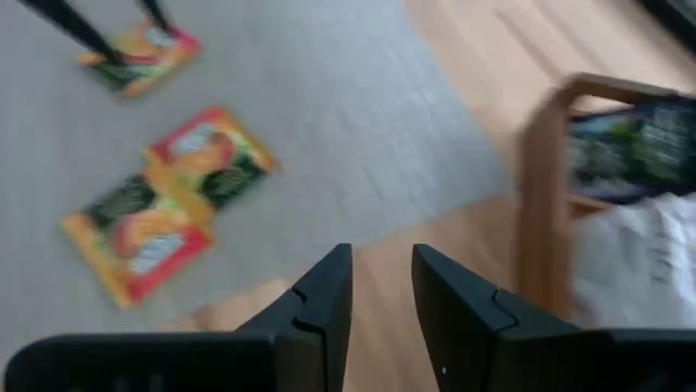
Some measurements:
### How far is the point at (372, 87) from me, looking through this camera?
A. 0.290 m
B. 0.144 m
A.

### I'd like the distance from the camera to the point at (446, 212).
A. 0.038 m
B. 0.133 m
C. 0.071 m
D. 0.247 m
D.

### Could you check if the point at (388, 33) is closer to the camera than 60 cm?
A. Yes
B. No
A.

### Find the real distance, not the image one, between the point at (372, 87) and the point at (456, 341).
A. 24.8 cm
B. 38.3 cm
A.

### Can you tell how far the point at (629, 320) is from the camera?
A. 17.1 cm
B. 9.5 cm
A.

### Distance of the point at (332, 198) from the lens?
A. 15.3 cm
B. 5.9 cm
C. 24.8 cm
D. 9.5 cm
C.

